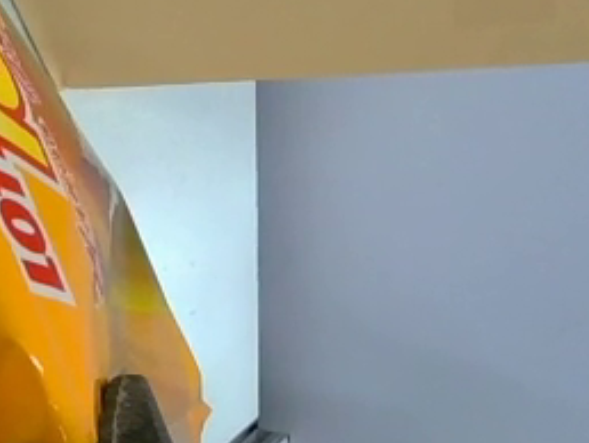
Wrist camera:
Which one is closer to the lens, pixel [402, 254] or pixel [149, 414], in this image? pixel [149, 414]
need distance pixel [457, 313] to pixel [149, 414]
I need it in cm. 74.8
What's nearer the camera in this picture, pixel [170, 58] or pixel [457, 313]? pixel [170, 58]
